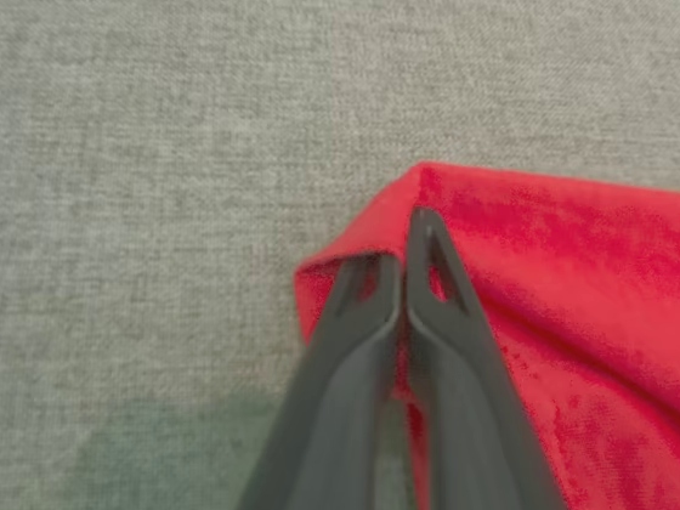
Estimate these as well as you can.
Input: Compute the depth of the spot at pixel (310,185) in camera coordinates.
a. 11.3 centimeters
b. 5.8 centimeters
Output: a
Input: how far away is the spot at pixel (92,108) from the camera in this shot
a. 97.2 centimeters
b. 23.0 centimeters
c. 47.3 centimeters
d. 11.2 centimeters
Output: d
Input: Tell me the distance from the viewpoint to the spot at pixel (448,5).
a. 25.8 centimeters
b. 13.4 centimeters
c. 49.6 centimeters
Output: b
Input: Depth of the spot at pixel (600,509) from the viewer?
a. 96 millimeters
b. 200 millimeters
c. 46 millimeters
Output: a
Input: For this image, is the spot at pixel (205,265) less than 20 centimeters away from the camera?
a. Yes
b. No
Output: a
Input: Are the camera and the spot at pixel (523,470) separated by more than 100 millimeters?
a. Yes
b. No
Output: b
